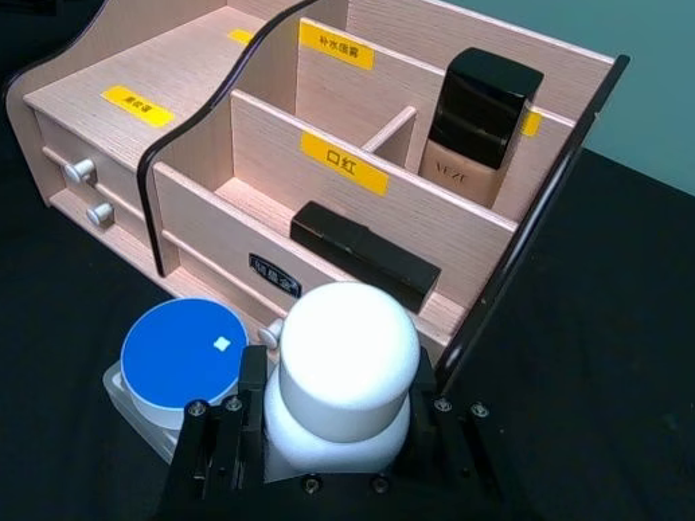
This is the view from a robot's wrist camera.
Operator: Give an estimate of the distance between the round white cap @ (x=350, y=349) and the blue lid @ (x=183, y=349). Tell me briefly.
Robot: Approximately 123 mm.
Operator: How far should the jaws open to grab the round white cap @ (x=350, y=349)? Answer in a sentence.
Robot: It's about 32 mm across.
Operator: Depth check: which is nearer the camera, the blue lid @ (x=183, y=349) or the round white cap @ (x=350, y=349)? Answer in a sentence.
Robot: The round white cap sits closer.
